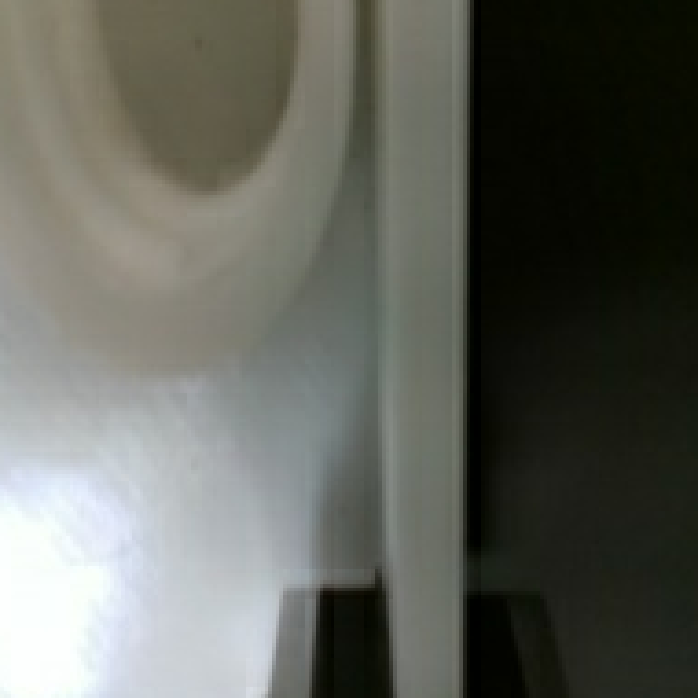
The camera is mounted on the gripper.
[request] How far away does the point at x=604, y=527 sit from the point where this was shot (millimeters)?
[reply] ~104 millimeters
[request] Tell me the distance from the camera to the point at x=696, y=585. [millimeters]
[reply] ~107 millimeters
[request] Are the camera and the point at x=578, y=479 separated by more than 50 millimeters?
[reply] yep
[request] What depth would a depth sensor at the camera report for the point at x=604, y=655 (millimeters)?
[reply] ~110 millimeters
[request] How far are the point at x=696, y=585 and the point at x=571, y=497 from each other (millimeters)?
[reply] ~27 millimeters
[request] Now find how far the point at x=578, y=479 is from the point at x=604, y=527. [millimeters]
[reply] ~8 millimeters
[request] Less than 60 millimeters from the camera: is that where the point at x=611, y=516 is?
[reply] nope
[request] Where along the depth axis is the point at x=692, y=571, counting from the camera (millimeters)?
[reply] ~106 millimeters
